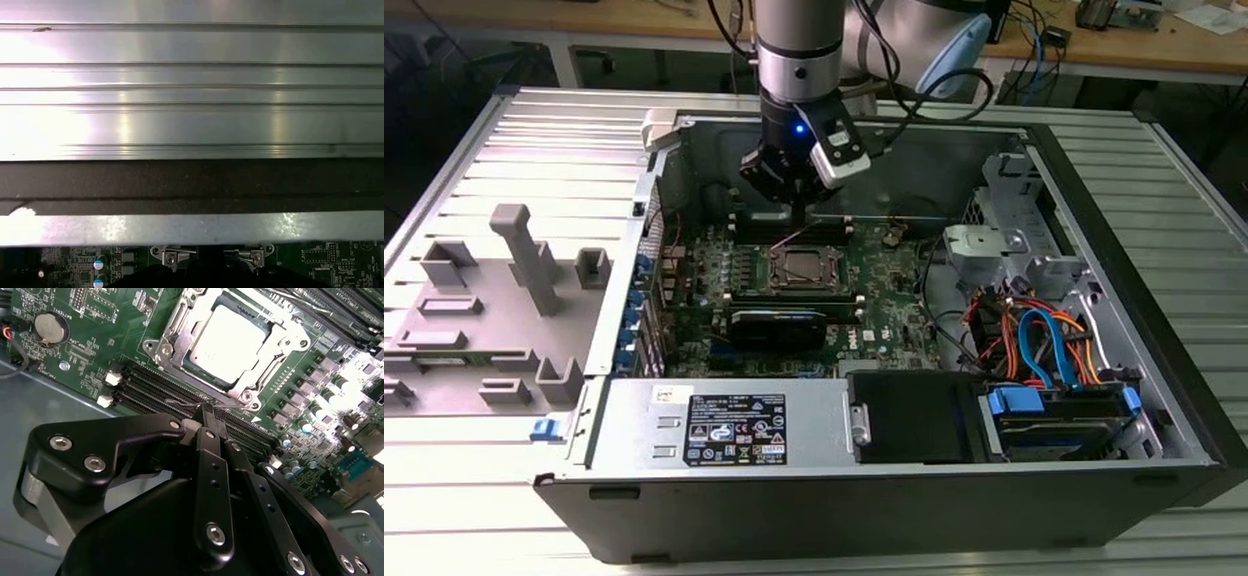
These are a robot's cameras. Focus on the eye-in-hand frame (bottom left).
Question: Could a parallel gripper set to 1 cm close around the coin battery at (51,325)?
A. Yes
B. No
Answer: B

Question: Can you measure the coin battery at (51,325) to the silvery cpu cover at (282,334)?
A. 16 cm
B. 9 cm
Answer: A

